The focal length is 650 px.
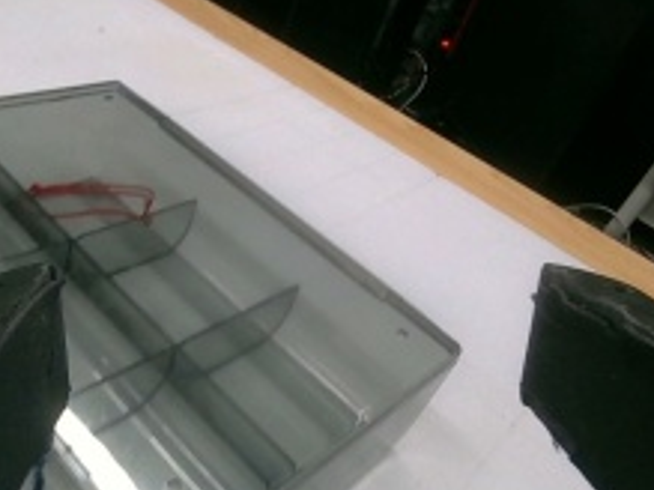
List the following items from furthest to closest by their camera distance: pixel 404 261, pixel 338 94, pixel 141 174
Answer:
pixel 338 94 → pixel 404 261 → pixel 141 174

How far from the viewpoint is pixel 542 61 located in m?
1.714

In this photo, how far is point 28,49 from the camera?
380 millimetres

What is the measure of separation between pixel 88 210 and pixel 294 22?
1306 millimetres

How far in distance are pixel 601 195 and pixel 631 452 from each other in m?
1.673

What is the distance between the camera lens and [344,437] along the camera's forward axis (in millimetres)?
167

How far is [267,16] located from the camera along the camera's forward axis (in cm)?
149.1

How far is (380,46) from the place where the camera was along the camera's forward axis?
1835 millimetres

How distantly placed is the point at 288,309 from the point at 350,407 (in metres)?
0.043

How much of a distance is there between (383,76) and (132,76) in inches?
62.96

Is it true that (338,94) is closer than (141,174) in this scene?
No

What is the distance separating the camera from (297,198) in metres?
0.342

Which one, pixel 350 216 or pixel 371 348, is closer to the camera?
pixel 371 348

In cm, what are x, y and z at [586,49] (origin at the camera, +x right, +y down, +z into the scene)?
(58.2, -44.2, 158.6)

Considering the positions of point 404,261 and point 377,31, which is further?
point 377,31

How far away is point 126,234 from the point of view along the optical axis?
24.2 cm

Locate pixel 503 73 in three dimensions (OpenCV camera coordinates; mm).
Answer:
(464, -458, 1844)

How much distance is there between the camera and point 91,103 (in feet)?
0.874

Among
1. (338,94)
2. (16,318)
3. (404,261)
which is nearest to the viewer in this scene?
(16,318)

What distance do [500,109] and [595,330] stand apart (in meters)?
1.840

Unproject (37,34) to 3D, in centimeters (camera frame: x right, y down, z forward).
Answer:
(-18.4, -13.4, 40.0)

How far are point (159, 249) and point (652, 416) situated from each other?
0.701 feet

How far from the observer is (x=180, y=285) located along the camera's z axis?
25.6 centimetres
